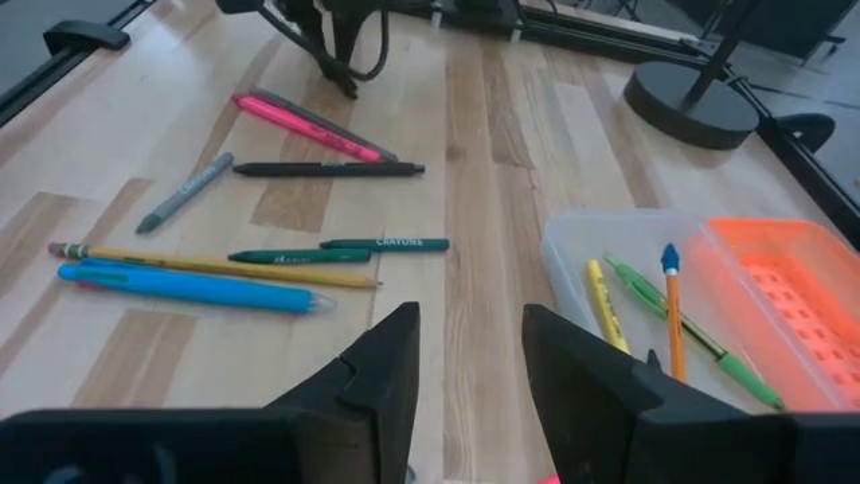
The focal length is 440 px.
### Which side edge of the image is the black pen at column 251, row 168 not close to, left or right?
right

### Which object has less sideways clearance from the picture's left border, the pink pen at column 276, row 114 or the green pen at column 637, row 284?
the pink pen

### A curtain drawn across the picture starting from the right side would cover which first, the green pen at column 637, row 284 or the pink pen at column 276, row 114?
the green pen

